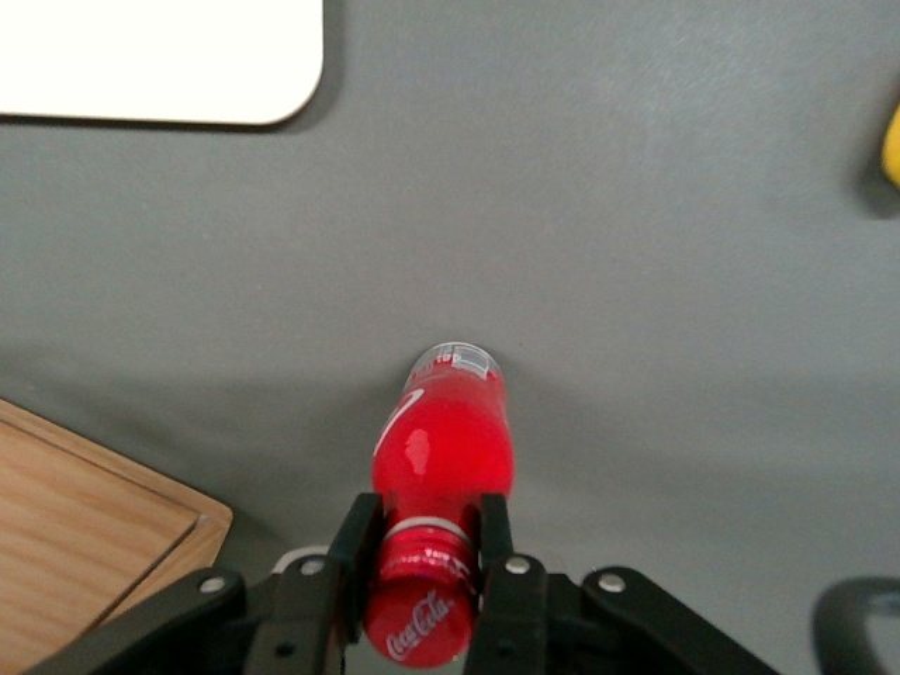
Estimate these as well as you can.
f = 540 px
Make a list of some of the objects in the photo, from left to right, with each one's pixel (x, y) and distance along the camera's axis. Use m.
1. wooden cutting board: [89, 532]; 0.258 m
2. white rectangular board: [259, 62]; 0.276 m
3. black curved handle: [843, 646]; 0.351 m

